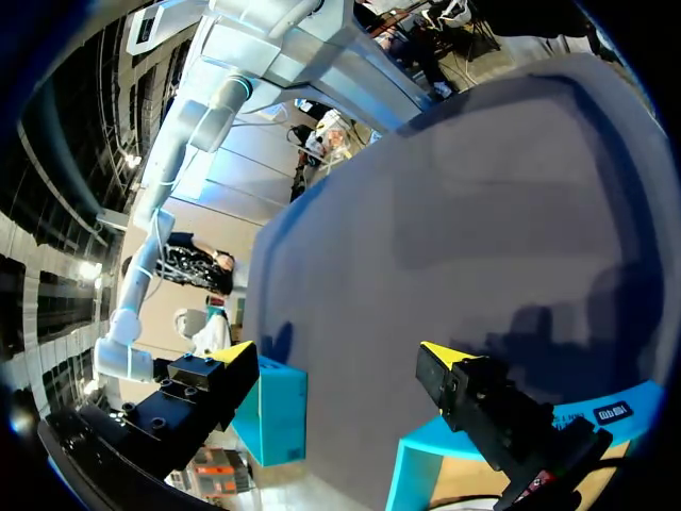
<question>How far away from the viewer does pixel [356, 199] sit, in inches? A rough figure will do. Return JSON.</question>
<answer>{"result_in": 23}</answer>
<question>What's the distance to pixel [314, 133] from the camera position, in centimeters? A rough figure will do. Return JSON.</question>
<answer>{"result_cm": 249}</answer>
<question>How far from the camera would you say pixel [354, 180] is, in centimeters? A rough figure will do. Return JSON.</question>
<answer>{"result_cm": 62}</answer>
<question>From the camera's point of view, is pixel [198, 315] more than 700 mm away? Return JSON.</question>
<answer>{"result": true}</answer>
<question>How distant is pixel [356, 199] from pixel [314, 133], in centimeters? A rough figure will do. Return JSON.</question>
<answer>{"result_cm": 240}</answer>
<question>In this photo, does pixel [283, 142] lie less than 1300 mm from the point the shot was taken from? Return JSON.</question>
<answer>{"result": false}</answer>
